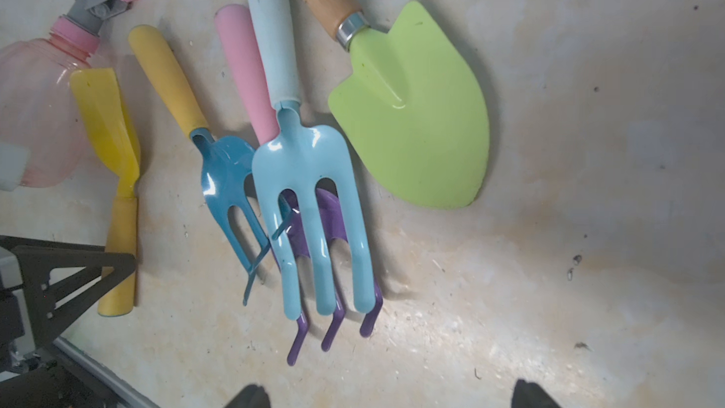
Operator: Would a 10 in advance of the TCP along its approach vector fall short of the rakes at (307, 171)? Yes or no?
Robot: No.
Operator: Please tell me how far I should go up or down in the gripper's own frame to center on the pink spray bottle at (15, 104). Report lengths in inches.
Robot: Up: 1.3 in.
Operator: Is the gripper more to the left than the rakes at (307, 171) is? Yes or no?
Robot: No.
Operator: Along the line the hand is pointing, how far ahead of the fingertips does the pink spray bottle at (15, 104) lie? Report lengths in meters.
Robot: 0.207 m.
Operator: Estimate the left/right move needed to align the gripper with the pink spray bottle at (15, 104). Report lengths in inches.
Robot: Left: 12.0 in.
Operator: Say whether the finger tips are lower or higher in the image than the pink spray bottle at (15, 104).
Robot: Lower.
